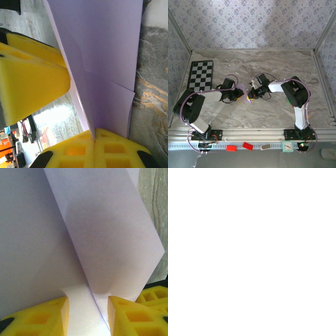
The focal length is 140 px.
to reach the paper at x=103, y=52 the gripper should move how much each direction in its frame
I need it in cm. 0.5 centimetres to the right / 5.5 centimetres up / 0.9 centimetres forward
